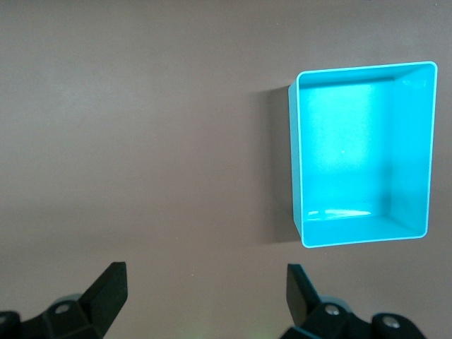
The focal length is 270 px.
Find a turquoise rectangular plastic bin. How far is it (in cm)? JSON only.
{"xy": [361, 120], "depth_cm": 57.7}
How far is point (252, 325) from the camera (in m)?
0.665
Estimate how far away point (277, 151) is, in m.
0.587
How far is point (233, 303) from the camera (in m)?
0.653
